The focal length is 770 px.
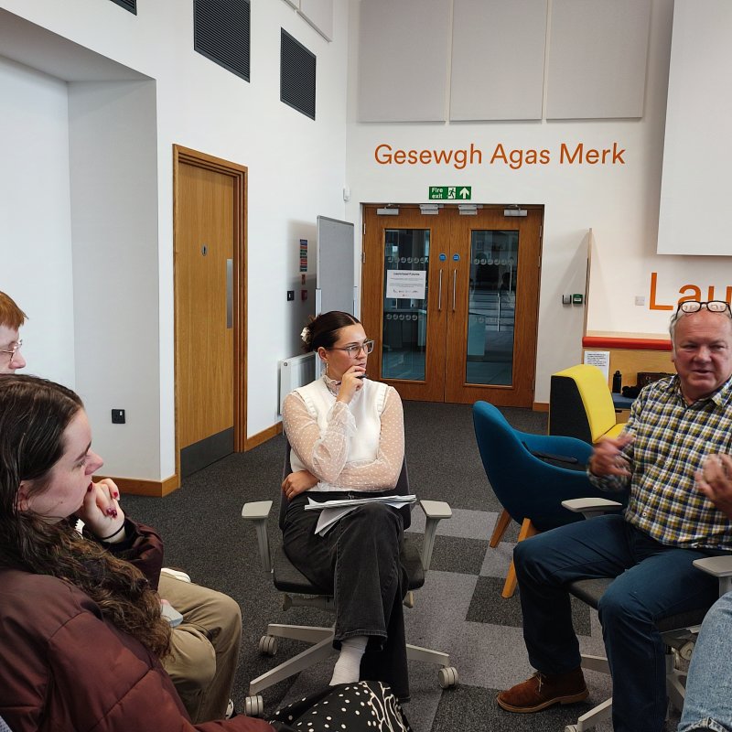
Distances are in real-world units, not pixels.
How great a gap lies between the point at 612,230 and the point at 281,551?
576 centimetres

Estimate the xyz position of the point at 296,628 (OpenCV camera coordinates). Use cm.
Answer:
(-25, 94, 275)

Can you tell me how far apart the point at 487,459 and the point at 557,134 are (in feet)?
16.6

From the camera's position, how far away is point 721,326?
2.34m

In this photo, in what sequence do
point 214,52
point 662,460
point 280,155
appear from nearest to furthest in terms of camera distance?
1. point 662,460
2. point 214,52
3. point 280,155

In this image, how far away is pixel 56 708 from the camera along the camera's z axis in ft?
3.69

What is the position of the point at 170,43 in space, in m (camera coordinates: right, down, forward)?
(-1.16, -1.91, 4.57)

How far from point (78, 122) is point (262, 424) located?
271 cm

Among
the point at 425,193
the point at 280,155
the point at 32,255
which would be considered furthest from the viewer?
the point at 425,193

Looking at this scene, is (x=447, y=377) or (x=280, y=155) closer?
(x=280, y=155)

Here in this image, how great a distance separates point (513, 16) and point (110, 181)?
4578 mm

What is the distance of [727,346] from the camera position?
2.33 m

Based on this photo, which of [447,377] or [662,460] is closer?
[662,460]

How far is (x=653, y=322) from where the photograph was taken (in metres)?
7.29

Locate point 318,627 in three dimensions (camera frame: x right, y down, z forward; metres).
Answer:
(-0.18, 0.98, 2.89)

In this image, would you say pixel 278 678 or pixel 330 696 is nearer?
pixel 330 696

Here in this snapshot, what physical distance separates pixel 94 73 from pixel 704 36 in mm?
5046

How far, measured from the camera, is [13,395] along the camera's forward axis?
125 cm

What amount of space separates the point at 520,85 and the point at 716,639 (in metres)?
6.48

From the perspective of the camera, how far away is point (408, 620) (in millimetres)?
3090

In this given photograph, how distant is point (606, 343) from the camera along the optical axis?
18.0ft

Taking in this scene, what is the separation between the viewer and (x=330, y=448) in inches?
103

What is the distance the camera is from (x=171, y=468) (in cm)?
481
